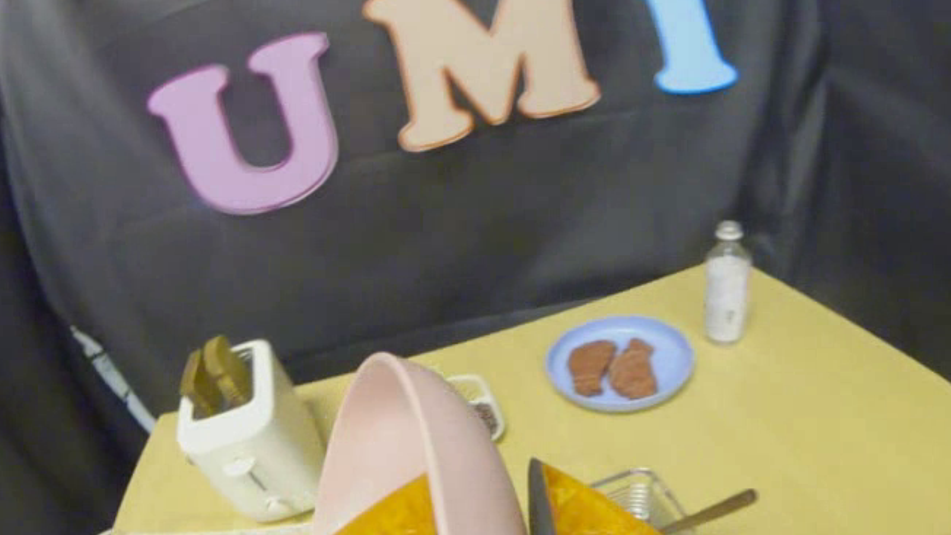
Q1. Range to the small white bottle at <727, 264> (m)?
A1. I'd estimate 0.601 m.

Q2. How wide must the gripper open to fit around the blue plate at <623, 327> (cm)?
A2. It measures about 21.1 cm.

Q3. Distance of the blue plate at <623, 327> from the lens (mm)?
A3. 726 mm from the camera.

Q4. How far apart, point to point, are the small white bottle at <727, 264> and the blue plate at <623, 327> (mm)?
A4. Just about 203 mm.

